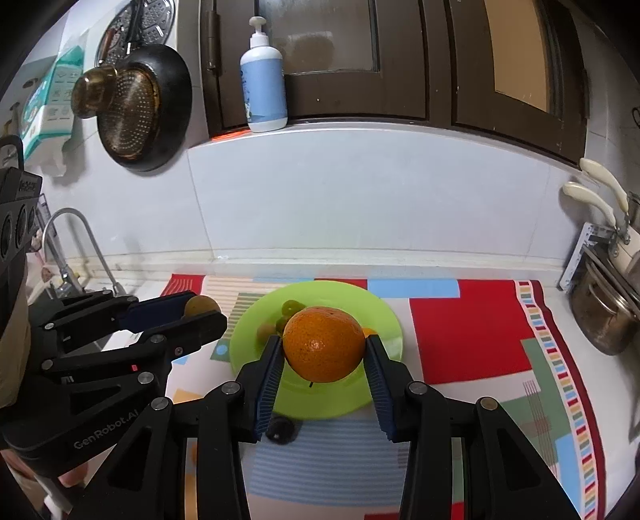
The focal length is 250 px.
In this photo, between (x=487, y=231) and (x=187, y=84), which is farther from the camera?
(x=487, y=231)

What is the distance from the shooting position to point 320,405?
0.763ft

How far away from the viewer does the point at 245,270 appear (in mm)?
415

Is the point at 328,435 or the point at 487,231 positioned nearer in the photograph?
the point at 328,435

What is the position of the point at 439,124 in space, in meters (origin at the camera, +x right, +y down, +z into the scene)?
(0.184, -0.240, 0.306)

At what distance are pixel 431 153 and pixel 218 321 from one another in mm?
319

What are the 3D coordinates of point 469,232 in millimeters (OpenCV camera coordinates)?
(237, -70, 344)

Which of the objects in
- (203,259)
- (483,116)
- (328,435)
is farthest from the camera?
(203,259)

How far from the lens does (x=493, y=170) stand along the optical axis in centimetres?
27.7

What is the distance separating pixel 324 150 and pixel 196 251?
0.296m

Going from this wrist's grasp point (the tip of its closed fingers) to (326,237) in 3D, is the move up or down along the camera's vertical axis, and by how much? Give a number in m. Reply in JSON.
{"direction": "up", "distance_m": 0.096}

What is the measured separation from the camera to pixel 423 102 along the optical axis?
28.9 cm

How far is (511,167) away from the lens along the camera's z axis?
266 millimetres

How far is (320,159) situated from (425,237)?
19.8 centimetres

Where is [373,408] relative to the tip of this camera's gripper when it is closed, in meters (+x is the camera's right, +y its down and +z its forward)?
(0.053, 0.109, 0.109)

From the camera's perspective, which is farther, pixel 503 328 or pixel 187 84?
pixel 503 328

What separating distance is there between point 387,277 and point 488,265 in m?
0.188

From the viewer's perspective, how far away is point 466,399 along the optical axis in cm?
22.9

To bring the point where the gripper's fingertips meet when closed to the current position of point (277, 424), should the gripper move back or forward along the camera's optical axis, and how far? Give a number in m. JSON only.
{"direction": "forward", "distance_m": 0.079}

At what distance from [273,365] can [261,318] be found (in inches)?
10.00

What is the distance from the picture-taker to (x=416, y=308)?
35.4cm

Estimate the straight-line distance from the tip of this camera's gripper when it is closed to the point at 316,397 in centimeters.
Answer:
15.0

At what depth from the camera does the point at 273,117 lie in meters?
0.285

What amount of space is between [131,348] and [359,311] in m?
0.296

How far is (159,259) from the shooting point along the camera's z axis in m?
0.435

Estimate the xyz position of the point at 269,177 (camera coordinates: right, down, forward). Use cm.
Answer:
(-7.7, -14.1, 32.8)

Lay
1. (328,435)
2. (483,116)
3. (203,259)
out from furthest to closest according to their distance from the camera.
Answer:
(203,259) > (483,116) > (328,435)
